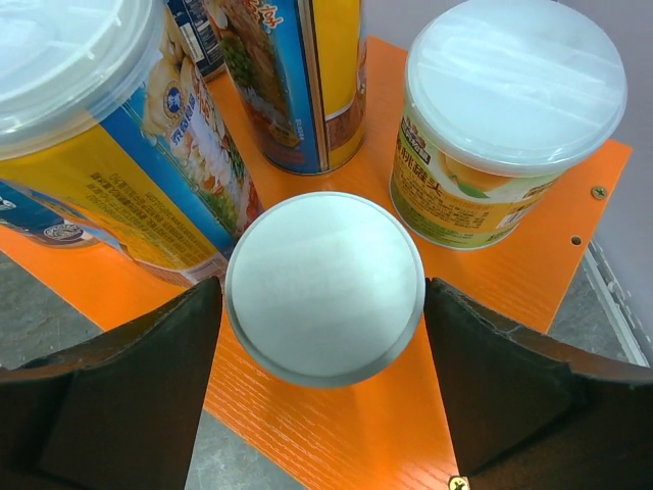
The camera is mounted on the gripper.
direction to move the short pale-lidded can near column 510, row 123 to reach the short silver-lidded can near column 324, row 270, left or right: left
Sliding the short pale-lidded can near column 510, row 123 over to the short silver-lidded can near column 324, row 270 would move it in the image in this vertical direction: down.
